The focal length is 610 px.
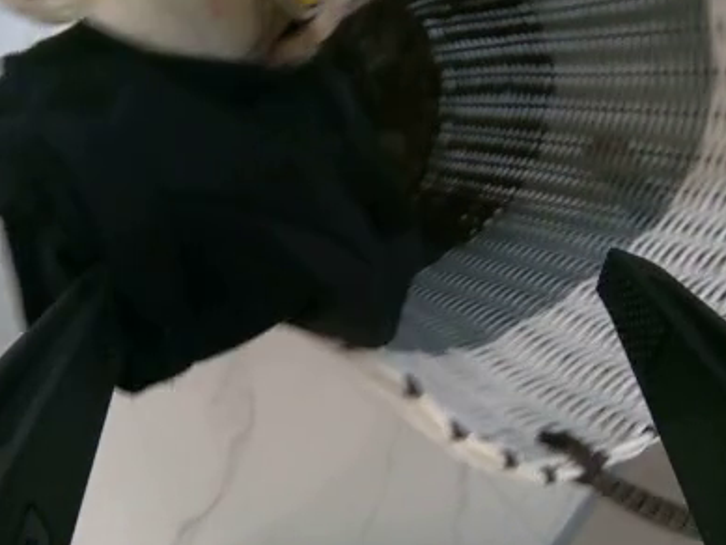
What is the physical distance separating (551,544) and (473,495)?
0.23m

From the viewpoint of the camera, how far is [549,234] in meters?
0.56

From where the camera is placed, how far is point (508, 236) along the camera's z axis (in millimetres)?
586

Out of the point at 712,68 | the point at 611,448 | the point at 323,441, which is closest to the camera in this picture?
the point at 611,448

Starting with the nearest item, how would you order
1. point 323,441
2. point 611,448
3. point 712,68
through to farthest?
1. point 611,448
2. point 712,68
3. point 323,441

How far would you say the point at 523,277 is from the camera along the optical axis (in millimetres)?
518

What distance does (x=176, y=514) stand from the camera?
0.69m

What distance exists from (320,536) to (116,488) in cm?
28.6

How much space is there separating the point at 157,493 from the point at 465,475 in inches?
17.91

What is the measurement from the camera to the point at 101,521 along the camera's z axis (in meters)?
0.65

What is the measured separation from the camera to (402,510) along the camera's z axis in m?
0.86

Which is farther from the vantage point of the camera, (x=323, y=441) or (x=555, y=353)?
(x=323, y=441)

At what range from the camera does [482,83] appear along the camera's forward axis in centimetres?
67.1

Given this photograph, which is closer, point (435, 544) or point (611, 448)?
point (611, 448)

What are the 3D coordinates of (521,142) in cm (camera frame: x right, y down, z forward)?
(16.7, -13.7, 65.2)

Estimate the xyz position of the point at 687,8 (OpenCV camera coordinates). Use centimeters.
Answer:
(26.3, -21.5, 50.5)

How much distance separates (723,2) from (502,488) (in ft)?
2.37

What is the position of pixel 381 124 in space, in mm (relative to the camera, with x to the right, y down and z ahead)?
(21, -169, 694)

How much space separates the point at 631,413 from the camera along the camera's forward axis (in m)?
0.34

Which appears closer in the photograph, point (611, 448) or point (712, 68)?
point (611, 448)

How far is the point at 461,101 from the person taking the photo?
69.0cm

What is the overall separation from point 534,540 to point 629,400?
2.549 ft

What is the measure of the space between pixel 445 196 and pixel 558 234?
0.526 ft
